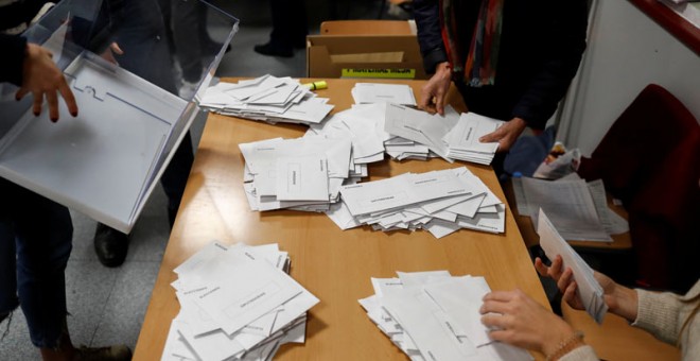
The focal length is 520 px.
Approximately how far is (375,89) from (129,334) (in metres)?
1.17

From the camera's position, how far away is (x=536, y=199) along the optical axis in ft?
5.72

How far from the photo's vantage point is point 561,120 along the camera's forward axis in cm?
269

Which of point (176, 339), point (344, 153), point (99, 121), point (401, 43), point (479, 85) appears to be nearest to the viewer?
point (176, 339)

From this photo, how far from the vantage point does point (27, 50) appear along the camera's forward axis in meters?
0.94

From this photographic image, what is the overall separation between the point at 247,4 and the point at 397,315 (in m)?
4.02

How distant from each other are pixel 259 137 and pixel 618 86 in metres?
1.57

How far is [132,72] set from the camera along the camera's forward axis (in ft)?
4.15

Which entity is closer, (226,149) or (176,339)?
(176,339)

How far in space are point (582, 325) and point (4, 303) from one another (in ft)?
4.82

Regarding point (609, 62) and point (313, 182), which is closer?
point (313, 182)

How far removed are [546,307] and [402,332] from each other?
0.30m

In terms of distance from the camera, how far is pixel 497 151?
1439 millimetres

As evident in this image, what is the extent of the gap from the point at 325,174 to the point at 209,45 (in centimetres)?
61

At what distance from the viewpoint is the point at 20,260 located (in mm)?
1269

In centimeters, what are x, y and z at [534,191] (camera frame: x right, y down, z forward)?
(63, 4, 177)

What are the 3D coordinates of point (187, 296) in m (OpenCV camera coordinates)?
(-0.30, 0.21, 0.95)

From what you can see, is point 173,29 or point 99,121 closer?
point 99,121

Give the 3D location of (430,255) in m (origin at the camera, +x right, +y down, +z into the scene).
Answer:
(0.17, 0.16, 1.10)

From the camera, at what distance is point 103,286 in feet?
6.30

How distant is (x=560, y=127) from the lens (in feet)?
8.90

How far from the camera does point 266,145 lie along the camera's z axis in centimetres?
137

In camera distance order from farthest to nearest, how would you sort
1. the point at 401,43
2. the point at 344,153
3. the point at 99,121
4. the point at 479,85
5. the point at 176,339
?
1. the point at 401,43
2. the point at 479,85
3. the point at 344,153
4. the point at 99,121
5. the point at 176,339
